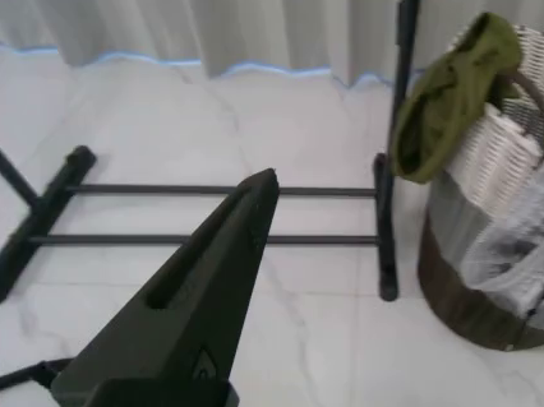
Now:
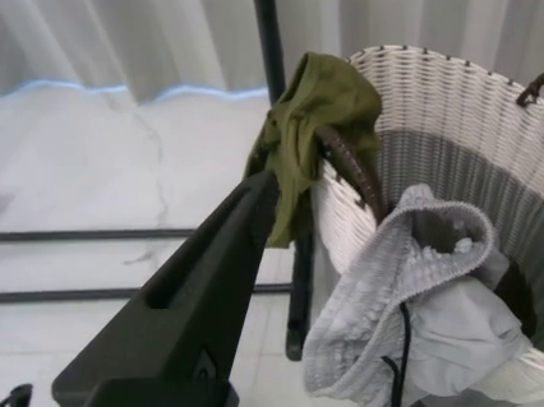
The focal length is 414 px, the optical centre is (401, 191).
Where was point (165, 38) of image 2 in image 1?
[237, 17]
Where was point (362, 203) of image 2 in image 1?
[524, 133]
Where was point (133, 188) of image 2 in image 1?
[217, 152]
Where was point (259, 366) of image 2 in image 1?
[357, 305]
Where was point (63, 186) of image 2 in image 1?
[153, 148]
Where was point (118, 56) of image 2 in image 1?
[195, 32]
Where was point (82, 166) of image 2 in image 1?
[167, 131]
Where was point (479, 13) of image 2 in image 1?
[532, 5]
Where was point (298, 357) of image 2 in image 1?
[390, 298]
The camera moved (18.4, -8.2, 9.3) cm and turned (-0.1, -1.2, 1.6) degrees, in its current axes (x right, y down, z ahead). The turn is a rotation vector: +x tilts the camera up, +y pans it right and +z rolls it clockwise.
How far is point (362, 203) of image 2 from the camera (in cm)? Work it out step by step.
Same point in image 1: (524, 133)
Lens distortion: small
Corrected for the turn = (524, 133) rotated by (0.1, 1.2, -1.6) degrees = (532, 128)
Parallax in x = 532 − 362 = 170 px
Pixels from centre = 532 − 401 = 131 px
Depth = (focal length × move right − pixels from centre × move ahead) ÷ parallax = (414 × 18.4 − 131 × 9.3) ÷ 170 = (7617.6 − 1218.3) ÷ 170 = 6399.3 ÷ 170 = 37.6 cm
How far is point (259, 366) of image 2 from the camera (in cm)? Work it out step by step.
Same point in image 1: (357, 305)
Lens distortion: small
Corrected for the turn = (357, 305) rotated by (0.1, 1.2, -1.6) degrees = (369, 305)
Parallax in x = 369 − 259 = 110 px
Pixels from centre = 369 − 401 = -32 px
Depth = (focal length × move right − pixels from centre × move ahead) ÷ parallax = (414 × 18.4 − (-32) × 9.3) ÷ 110 = (7617.6 − (-297.6)) ÷ 110 = 7915.2 ÷ 110 = 72.0 cm
